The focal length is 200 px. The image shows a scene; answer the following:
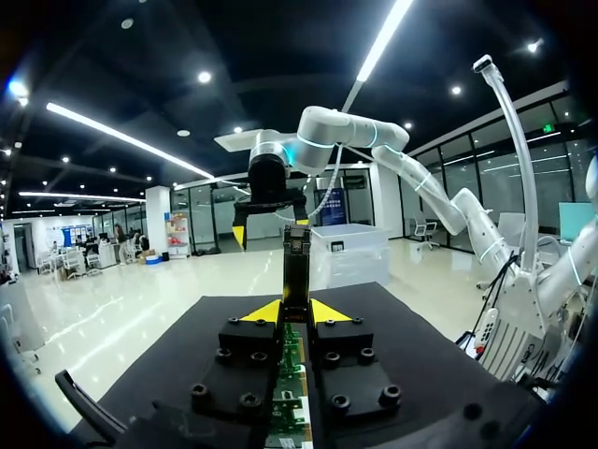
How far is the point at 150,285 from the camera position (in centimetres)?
282.5

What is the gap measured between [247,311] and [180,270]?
4284mm

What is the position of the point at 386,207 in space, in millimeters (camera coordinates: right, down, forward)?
(2455, -588, 5272)

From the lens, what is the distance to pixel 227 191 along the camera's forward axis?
563.4cm

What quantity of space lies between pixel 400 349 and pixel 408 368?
62 mm

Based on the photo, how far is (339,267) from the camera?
2371 mm

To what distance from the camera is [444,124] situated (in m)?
2.854

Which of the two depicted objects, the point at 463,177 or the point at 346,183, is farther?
the point at 346,183

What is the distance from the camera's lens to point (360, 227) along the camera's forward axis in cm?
295.1

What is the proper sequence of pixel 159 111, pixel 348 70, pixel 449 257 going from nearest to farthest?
pixel 348 70
pixel 159 111
pixel 449 257

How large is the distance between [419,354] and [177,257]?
246.21 inches

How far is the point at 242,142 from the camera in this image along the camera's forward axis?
343.3 centimetres

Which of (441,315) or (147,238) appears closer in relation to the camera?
(441,315)

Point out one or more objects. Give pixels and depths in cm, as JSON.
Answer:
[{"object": "slim dark optical module", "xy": [296, 266], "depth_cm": 10.7}]

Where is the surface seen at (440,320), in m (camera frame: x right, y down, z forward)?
(1.354, 0.899, 1.395)

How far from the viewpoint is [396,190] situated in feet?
17.397

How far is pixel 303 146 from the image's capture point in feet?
1.499

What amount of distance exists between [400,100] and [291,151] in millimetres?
3130
